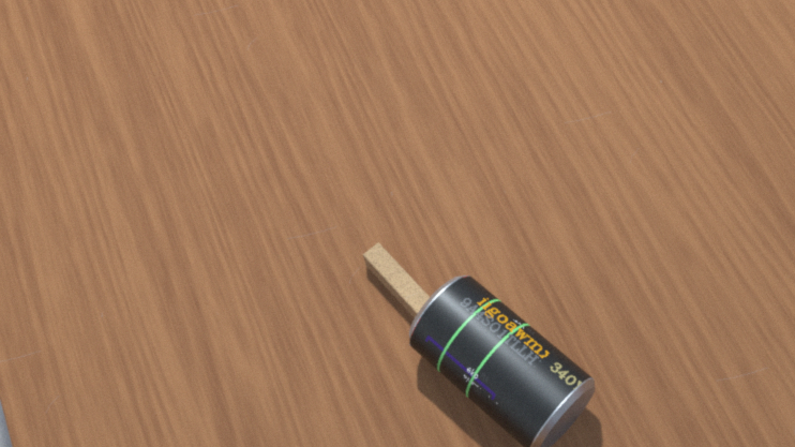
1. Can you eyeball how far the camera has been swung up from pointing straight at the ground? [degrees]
around 27 degrees
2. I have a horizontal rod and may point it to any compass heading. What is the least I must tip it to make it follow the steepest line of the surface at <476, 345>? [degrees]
around 17 degrees
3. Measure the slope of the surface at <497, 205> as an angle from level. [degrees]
around 0 degrees
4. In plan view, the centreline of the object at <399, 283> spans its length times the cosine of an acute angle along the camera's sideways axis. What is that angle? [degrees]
around 51 degrees
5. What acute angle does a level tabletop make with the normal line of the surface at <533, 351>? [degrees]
around 65 degrees
